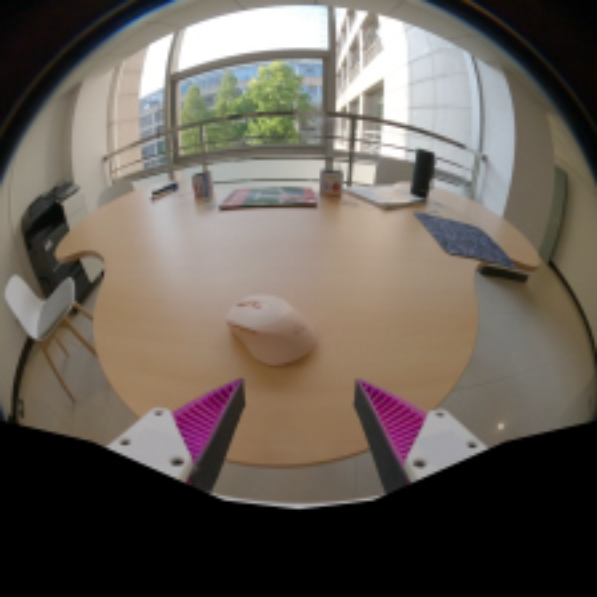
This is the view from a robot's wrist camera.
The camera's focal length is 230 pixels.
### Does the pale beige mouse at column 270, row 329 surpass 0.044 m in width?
yes

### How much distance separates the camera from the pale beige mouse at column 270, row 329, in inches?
9.1 in

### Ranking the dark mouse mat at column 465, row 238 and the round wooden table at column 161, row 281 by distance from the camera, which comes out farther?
the dark mouse mat

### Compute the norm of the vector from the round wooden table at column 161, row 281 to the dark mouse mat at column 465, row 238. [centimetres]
73.8 cm

